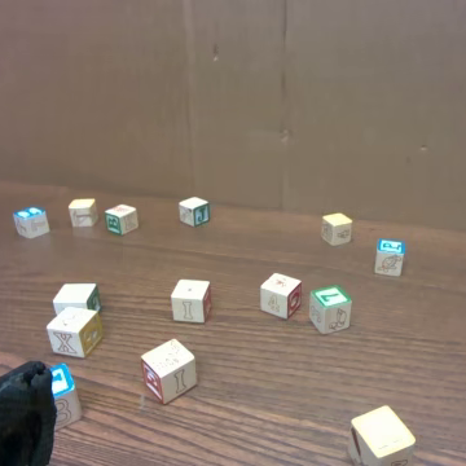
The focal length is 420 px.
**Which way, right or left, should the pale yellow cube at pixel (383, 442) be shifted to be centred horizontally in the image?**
left

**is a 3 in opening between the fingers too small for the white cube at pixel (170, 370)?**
no

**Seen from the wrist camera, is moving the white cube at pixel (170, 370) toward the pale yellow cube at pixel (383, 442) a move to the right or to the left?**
right

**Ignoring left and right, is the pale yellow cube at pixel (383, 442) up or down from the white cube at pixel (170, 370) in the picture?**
down

